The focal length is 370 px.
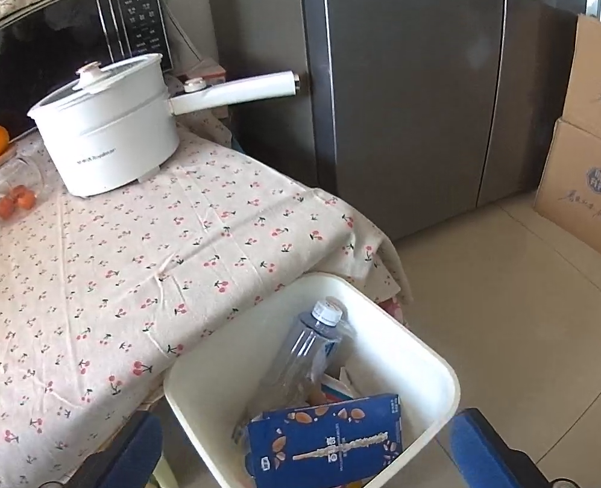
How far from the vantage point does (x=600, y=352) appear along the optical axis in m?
0.56

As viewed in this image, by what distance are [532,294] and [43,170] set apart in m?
1.02

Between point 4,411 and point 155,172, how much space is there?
41.5 centimetres

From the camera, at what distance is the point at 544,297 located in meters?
0.68

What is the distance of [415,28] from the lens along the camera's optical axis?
0.51 meters

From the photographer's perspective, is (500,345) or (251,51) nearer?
(500,345)

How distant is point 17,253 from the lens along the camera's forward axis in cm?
45.9

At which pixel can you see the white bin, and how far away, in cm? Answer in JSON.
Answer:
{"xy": [432, 375], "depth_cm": 32.0}

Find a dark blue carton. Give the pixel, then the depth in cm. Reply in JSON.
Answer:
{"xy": [329, 446], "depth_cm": 33.8}

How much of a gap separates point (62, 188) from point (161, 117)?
0.25 meters

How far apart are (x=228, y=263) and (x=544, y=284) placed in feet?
2.35

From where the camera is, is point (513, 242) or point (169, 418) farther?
point (513, 242)

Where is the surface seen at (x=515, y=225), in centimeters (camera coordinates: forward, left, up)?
(87.9, -57.0, 7.2)

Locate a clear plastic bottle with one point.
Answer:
[305, 350]

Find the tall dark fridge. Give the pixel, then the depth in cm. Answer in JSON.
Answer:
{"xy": [425, 66], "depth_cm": 56.4}

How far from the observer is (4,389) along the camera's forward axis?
0.27m

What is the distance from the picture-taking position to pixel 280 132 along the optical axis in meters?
0.76

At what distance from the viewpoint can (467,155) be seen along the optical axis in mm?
740

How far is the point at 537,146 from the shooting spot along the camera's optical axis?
2.825 feet

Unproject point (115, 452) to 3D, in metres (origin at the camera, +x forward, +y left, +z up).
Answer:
(0.076, 0.049, -0.052)

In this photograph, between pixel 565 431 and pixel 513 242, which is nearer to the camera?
pixel 565 431
